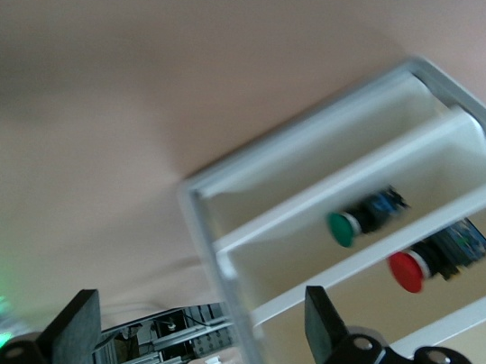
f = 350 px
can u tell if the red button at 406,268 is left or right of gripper The red button at 406,268? right.
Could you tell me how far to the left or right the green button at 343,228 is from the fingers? 12.5 centimetres right, more or less.
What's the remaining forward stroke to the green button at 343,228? Approx. 17.6 centimetres.
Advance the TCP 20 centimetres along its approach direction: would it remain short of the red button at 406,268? nope
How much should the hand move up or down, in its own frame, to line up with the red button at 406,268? Move the gripper 3.8 centimetres down.
